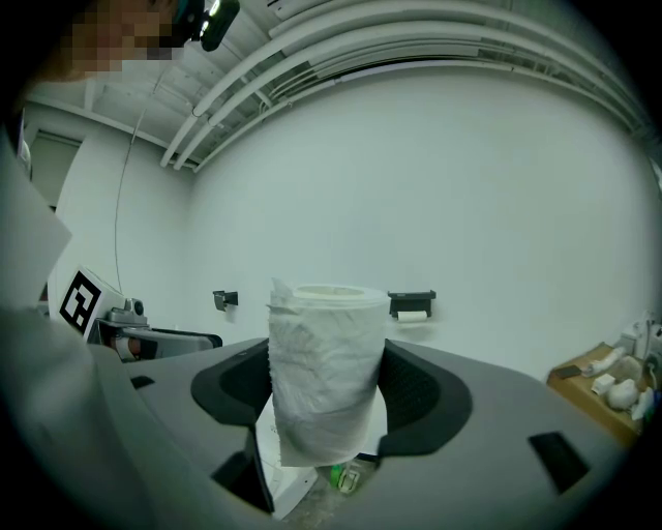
### What's the distance to the spot at pixel <208, 185> from the camera position?
(A) 291.4 cm
(B) 143.6 cm
(B)

### Give the depth of the spot at pixel <340, 252> relative to the camera.
(A) 75.4 cm
(B) 144.9 cm
(A)

### Estimate the camera's range to the spot at pixel <233, 153>.
(A) 128.8 cm
(B) 67.7 cm
(A)

